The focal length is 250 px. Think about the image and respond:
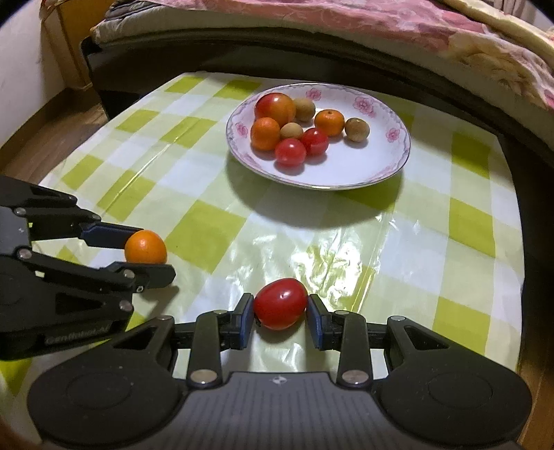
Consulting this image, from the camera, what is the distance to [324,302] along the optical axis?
6.98 inches

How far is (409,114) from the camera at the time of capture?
274mm

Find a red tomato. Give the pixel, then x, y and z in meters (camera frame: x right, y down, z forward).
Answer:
[280, 304], at (0.001, 0.034, 0.133)

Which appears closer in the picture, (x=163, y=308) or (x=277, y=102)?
(x=163, y=308)

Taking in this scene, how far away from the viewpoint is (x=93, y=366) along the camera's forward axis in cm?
4.7

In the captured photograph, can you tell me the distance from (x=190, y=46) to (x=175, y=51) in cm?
5.0

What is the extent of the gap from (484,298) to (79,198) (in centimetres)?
42.9

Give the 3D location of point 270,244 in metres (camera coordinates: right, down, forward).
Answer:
(-0.007, 0.003, 0.203)

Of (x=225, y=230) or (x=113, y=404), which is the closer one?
(x=113, y=404)

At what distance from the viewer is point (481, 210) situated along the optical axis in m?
0.21

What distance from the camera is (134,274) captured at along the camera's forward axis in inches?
5.34

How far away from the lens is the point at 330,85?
0.28 metres

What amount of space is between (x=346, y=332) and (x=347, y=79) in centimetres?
33.6

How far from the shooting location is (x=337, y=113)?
9.59 inches

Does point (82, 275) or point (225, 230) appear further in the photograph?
point (225, 230)

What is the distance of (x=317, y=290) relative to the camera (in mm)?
182

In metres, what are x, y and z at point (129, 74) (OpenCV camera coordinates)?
(-0.401, -0.446, 0.497)

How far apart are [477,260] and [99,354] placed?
26.1 centimetres
